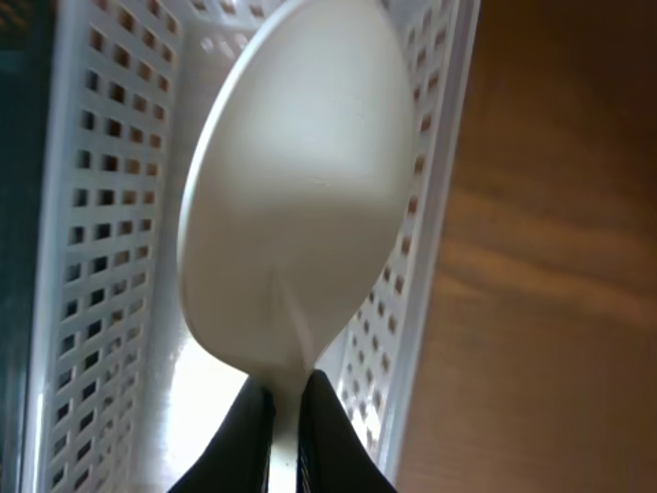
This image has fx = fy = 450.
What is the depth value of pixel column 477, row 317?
235 millimetres
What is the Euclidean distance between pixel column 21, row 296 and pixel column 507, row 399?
263 millimetres
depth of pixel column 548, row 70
223 millimetres
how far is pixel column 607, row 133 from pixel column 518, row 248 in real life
68 millimetres
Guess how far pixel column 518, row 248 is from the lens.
232 millimetres
